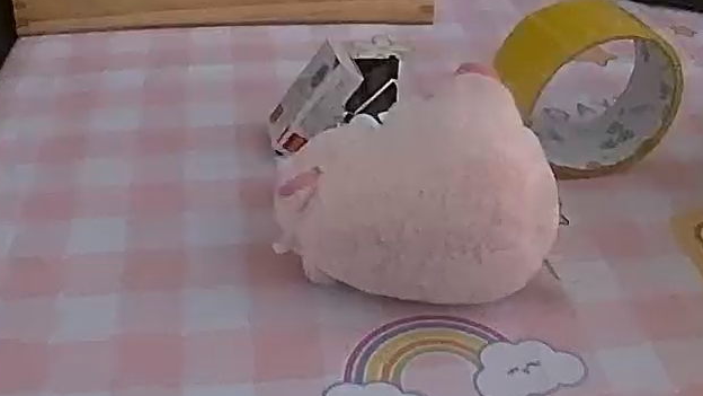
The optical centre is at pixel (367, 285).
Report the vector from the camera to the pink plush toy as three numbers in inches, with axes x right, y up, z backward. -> [1.3, 0.8, -11.8]
